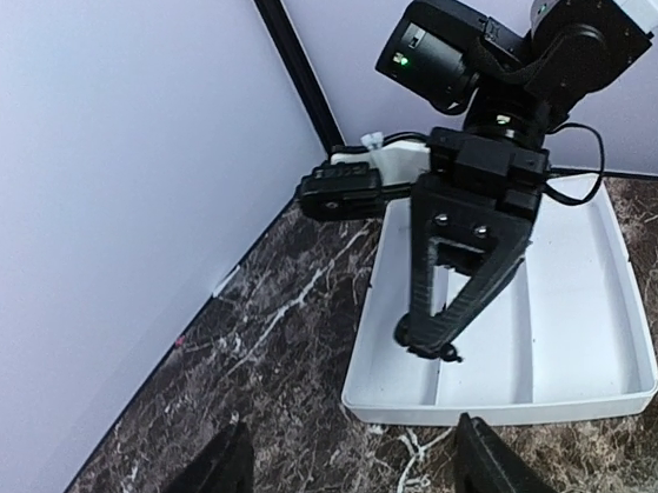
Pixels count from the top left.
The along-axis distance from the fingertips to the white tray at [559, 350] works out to 0.188 metres.
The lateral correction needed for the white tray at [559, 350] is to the right.
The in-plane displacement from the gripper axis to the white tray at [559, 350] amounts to 0.194 metres to the right and 0.146 metres down.
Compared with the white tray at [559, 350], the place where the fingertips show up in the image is lower.
